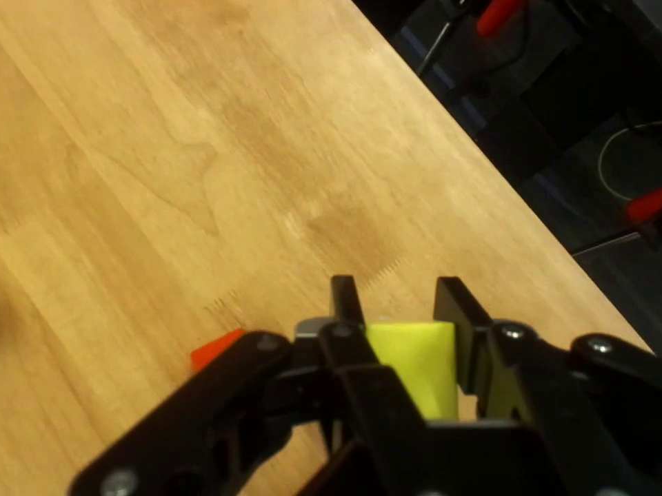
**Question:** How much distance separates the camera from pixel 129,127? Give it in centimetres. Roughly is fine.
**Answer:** The range from the camera to pixel 129,127 is 33 cm.

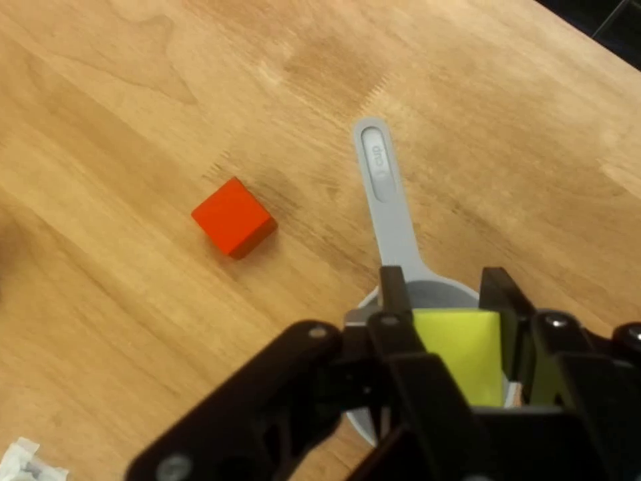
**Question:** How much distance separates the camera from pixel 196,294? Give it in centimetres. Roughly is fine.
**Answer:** The range from the camera to pixel 196,294 is 30 cm.

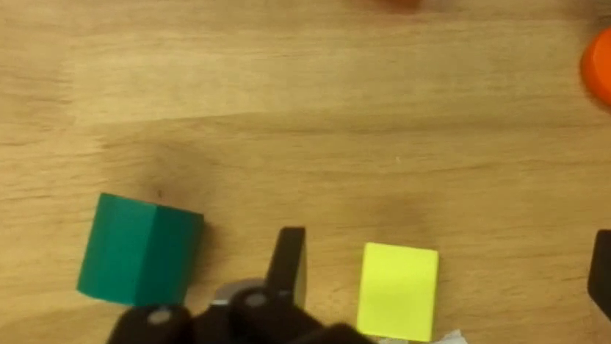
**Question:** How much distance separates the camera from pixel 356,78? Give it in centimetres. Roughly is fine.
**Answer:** The range from the camera to pixel 356,78 is 24 cm.

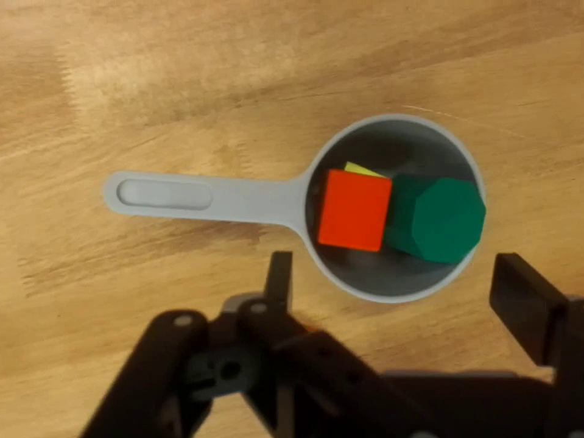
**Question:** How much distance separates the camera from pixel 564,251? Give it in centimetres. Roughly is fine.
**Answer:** The range from the camera to pixel 564,251 is 27 cm.

